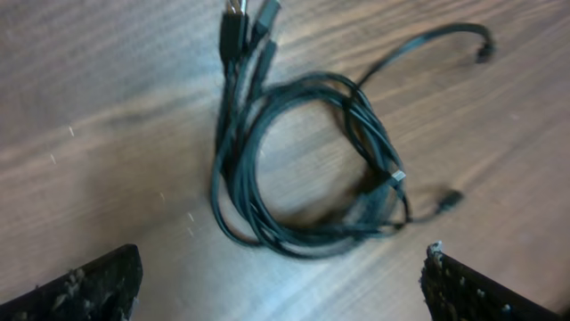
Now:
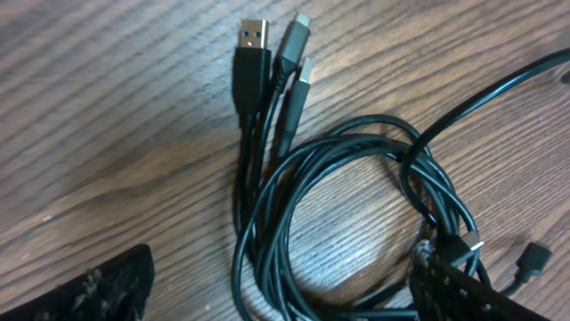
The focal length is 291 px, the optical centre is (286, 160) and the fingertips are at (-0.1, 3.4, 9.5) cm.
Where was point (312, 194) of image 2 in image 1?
[276, 132]
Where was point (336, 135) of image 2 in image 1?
[296, 84]
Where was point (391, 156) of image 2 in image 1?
[338, 104]
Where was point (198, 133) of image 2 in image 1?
[191, 76]
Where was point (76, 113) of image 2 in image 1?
[99, 51]
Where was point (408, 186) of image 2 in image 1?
[351, 132]
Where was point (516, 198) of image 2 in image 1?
[440, 154]
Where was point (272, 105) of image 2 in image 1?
[247, 59]
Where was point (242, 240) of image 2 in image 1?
[220, 162]
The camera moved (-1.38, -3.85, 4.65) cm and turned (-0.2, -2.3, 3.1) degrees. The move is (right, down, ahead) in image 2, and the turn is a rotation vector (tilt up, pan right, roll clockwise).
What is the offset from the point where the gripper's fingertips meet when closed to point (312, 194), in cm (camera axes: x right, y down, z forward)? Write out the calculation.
In image 1: (276, 132)
Lens distortion: small
With the camera's turn undone = (276, 132) rotated by (0.2, 2.3, -3.1) degrees = (286, 131)
Disparity in y = 131 - 194 = -63 px
Pixels from centre = 131 - 160 = -29 px
Depth = (focal length · move down - pixels from centre · move ahead) / disparity = (291 · (-3.85) - (-29) · 4.65) / (-63) = (-1120.35 - (-134.85)) / (-63) = -985.5 / (-63) = 15.6 cm
Right of the camera = (x - centre x) · depth / focal length = (312 - 286) · 15.6 / 291 = 1.4 cm
Down from the camera = (y - centre y) · depth / focal length = (194 - 160) · 15.6 / 291 = 1.8 cm
From the fingertips = (right, down, depth) - fingertips = (1.4, 1.8, 15.6) - (-0.1, 3.4, 9.5) = (1.5, -1.6, 6.1) cm
Is that point where the fingertips would close? no
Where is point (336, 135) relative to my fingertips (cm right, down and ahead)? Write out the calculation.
In image 1: (296, 84)
Lens distortion: small
With the camera's turn undone = (296, 84) rotated by (0.2, 2.3, -3.1) degrees = (304, 82)
Disparity in y = 82 - 135 = -53 px
Pixels from centre = 82 - 160 = -78 px
Depth = (focal length · move down - pixels from centre · move ahead) / disparity = (291 · (-3.85) - (-78) · 4.65) / (-53) = (-1120.35 - (-362.7)) / (-53) = -757.65 / (-53) = 14.3 cm
Right of the camera = (x - centre x) · depth / focal length = (336 - 286) · 14.3 / 291 = 2.5 cm
Down from the camera = (y - centre y) · depth / focal length = (135 - 160) · 14.3 / 291 = -1.2 cm
From the fingertips = (right, down, depth) - fingertips = (2.5, -1.2, 14.3) - (-0.1, 3.4, 9.5) = (2.6, -4.6, 4.8) cm
Is that point where the fingertips would close? no
